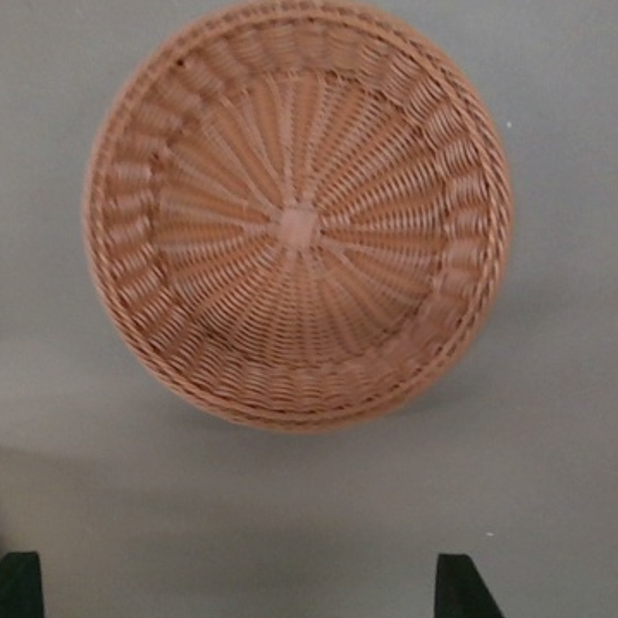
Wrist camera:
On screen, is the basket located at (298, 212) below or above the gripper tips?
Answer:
above
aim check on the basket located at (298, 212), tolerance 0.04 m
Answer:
no
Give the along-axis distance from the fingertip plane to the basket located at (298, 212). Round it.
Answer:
~14 in
